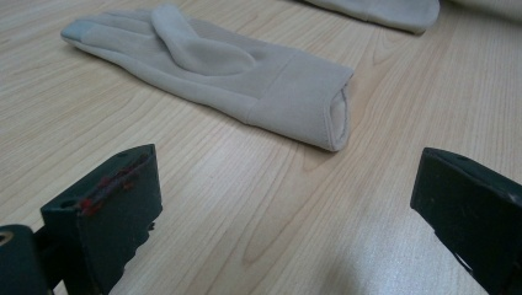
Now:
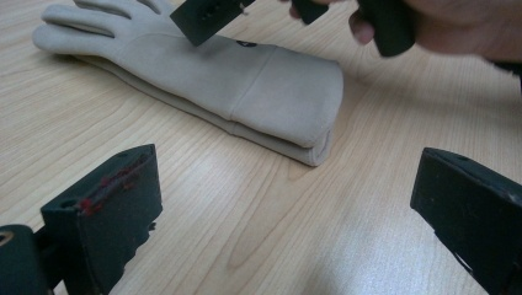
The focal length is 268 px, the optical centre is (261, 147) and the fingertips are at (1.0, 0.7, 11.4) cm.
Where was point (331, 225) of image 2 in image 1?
[351, 217]
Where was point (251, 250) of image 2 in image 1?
[267, 243]
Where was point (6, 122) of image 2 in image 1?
[20, 118]
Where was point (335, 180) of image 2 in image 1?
[353, 169]
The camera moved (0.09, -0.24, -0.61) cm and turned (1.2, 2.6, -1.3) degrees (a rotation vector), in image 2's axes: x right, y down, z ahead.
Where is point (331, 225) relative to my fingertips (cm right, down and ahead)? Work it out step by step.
In image 1: (351, 217)
Lens distortion: small
Without the rotation = (351, 217) rotated by (-1.2, -2.6, 1.3) degrees = (336, 224)
Shift in x = 336 - 331 = 5 px, too small to triangulate
Depth ≈ 13.8 cm
Right of the camera = (x - centre x) * depth / focal length = (331 - 261) * 13.8 / 268 = 3.6 cm
Down from the camera = (y - centre y) * depth / focal length = (225 - 147) * 13.8 / 268 = 4.0 cm
Offset = (right, down, depth) - fingertips = (3.6, 4.0, 13.8) - (1.0, 0.7, 11.4) = (2.6, 3.3, 2.4) cm
Between the fingers? no
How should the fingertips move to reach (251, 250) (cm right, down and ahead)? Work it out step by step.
In image 1: (267, 243)
Lens distortion: small
Without the rotation = (267, 243) rotated by (-1.2, -2.6, 1.3) degrees = (253, 249)
Shift in x = 253 - 251 = 2 px, too small to triangulate
Depth ≈ 12.7 cm
Right of the camera = (x - centre x) * depth / focal length = (251 - 261) * 12.7 / 268 = -0.5 cm
Down from the camera = (y - centre y) * depth / focal length = (250 - 147) * 12.7 / 268 = 4.9 cm
Offset = (right, down, depth) - fingertips = (-0.5, 4.9, 12.7) - (1.0, 0.7, 11.4) = (-1.5, 4.2, 1.3) cm
Between the fingers? no
